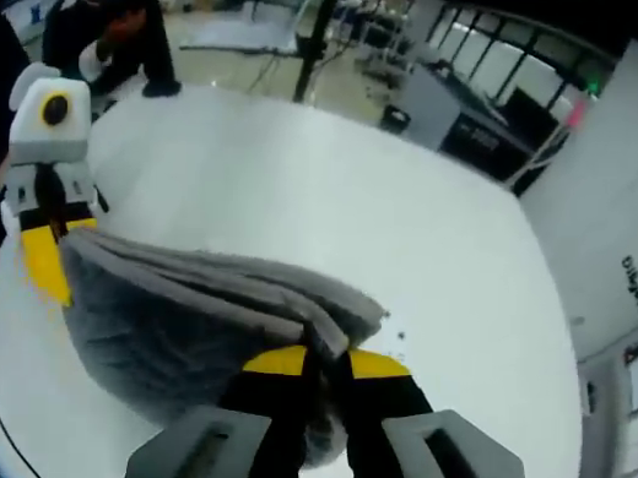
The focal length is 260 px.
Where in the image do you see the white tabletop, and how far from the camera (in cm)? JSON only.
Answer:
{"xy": [315, 206], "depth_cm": 37.9}

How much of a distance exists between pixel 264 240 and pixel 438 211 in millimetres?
349

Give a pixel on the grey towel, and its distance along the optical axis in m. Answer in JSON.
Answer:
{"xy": [193, 316], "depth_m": 0.121}

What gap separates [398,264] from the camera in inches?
14.32

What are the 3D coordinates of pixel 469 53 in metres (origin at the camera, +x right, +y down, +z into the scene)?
(2.938, -3.577, 3.469)

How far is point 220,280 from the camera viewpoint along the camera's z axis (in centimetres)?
11.2

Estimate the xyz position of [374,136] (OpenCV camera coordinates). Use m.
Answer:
(0.133, -0.242, 0.575)

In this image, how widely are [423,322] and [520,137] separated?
2.397 m

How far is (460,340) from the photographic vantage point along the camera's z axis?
1.040ft

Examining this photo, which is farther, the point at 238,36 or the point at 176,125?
the point at 238,36

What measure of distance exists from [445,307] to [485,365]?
0.393 feet

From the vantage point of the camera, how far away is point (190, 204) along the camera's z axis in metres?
0.313

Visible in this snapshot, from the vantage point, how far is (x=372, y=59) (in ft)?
11.392

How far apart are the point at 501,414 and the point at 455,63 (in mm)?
5840

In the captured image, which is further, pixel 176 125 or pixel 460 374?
pixel 176 125

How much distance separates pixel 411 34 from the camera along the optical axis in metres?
3.670

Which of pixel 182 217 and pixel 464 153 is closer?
pixel 182 217

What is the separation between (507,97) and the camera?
2.789 meters

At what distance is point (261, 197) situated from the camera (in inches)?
14.04
